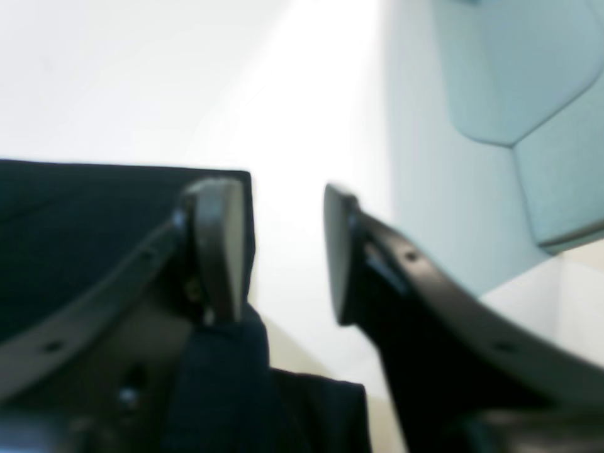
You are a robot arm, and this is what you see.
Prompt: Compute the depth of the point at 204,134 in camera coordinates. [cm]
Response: That's 25.2 cm.

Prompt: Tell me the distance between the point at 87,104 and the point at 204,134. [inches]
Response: Close to 3.4 in.

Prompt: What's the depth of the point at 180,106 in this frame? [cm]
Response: Estimated at 25.6 cm.

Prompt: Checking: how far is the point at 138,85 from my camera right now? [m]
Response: I'd estimate 0.254 m.

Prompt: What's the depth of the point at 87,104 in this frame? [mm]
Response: Estimated at 240 mm.

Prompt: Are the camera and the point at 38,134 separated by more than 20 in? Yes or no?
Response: no

